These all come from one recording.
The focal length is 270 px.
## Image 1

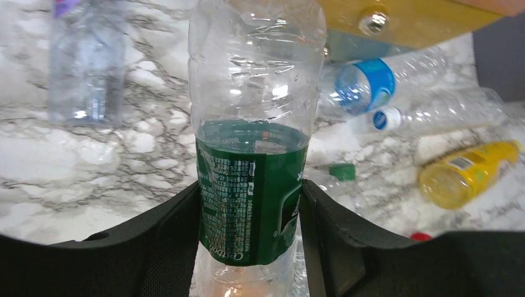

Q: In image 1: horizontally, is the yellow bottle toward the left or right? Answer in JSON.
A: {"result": "right"}
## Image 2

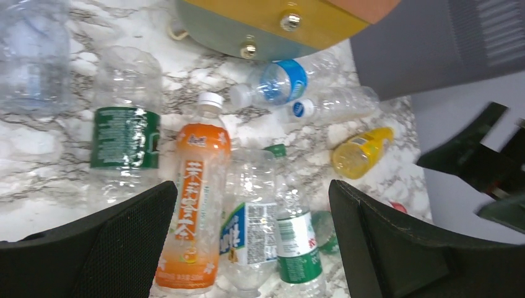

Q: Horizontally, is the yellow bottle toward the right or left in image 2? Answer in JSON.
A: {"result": "right"}
